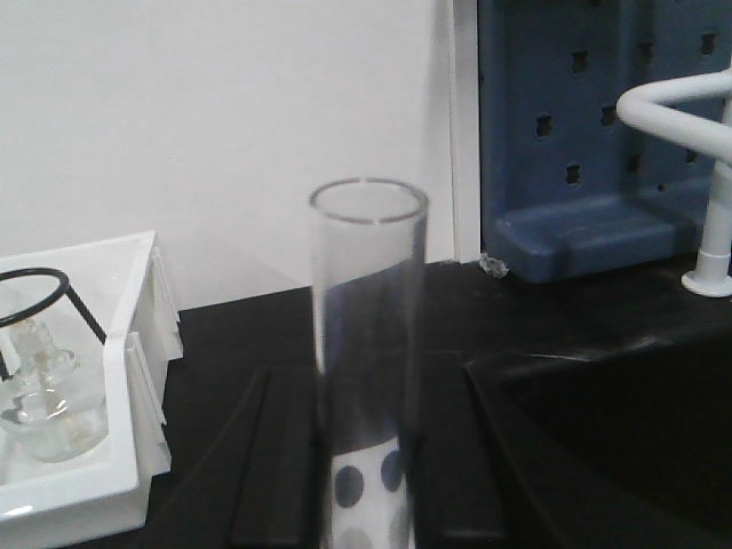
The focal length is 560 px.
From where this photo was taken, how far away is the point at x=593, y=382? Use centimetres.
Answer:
45.6 centimetres from the camera.
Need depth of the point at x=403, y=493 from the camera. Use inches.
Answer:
Around 3.8 inches.
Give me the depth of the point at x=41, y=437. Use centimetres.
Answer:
37.9 centimetres.
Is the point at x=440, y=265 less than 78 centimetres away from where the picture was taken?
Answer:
Yes.
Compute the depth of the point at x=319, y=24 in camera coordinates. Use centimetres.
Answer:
Roughly 51.1 centimetres from the viewpoint.
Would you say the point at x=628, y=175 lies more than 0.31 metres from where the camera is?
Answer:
Yes.
